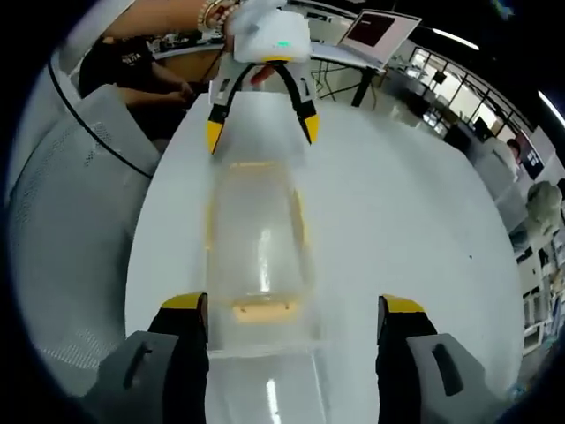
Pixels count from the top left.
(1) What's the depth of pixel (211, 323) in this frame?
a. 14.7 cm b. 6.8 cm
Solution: a.
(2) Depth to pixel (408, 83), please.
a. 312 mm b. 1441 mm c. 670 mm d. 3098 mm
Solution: d.
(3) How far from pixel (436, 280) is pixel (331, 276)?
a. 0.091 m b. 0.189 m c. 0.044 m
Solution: b.
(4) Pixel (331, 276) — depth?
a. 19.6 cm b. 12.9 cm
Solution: a.
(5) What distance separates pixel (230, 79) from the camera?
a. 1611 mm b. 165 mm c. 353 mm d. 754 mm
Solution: b.
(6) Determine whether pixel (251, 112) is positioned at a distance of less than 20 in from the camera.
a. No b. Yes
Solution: b.
